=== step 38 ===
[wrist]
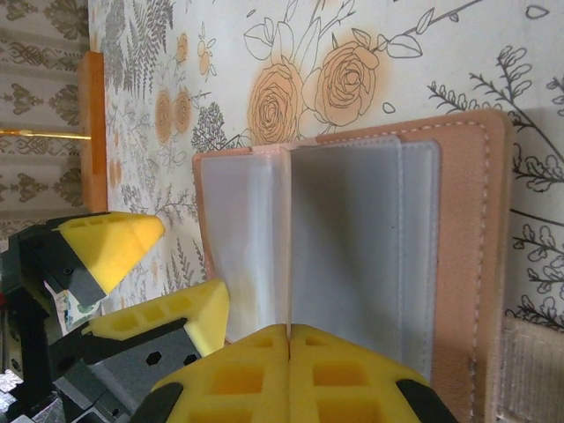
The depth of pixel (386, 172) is nine centimetres.
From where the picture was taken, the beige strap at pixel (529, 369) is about seven centimetres away.
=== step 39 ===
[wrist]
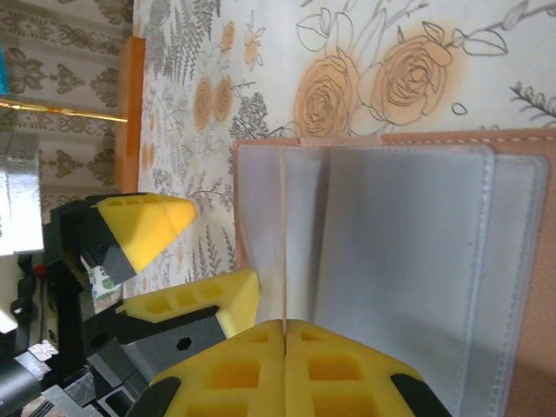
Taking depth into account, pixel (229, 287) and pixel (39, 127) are fifty-eight centimetres apart.
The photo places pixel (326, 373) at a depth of seven centimetres.
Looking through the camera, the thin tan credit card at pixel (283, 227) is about fifteen centimetres away.
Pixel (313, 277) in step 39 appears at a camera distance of fourteen centimetres.
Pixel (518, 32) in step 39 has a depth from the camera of eight centimetres.
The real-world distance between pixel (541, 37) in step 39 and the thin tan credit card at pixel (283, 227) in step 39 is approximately eleven centimetres.
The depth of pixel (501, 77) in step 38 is seven centimetres.
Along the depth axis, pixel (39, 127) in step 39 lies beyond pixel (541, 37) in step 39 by forty-nine centimetres.
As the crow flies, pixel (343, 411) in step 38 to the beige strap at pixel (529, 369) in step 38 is four centimetres.
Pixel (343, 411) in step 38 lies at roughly six centimetres from the camera.
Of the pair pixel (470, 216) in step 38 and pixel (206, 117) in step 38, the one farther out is pixel (206, 117) in step 38.
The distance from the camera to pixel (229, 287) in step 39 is fifteen centimetres.
